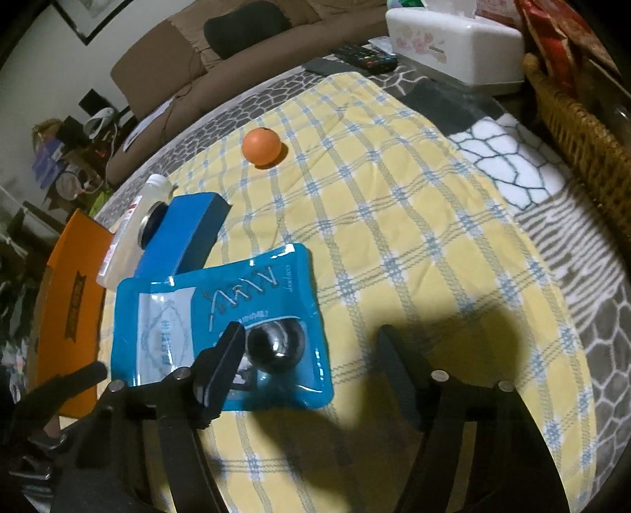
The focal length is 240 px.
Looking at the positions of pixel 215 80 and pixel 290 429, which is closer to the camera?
pixel 290 429

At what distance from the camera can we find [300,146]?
21.6cm

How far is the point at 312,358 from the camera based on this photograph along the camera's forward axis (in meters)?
0.124

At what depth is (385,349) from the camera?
95 mm

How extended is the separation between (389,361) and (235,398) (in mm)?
96

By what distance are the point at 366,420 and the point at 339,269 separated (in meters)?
0.088

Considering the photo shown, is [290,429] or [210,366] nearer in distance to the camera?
[210,366]

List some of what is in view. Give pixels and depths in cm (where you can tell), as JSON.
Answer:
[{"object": "pouch", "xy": [189, 315], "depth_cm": 14.7}, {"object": "wicker basket", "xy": [583, 130]}, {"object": "white tissue box", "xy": [453, 35]}, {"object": "remote", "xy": [363, 55]}]

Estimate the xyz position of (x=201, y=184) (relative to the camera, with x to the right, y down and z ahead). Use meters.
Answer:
(-0.130, -0.092, 0.259)

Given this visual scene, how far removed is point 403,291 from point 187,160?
36.8cm

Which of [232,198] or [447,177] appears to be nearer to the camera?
[447,177]

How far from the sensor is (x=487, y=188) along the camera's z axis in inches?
5.03

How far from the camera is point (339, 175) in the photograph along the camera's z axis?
0.590 feet

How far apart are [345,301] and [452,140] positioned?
0.159 meters

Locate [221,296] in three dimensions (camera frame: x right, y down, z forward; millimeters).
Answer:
(-56, 23, 145)

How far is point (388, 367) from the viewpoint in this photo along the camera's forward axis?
0.090 m

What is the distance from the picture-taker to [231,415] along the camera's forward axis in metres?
0.127

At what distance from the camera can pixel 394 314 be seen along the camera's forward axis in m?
0.122
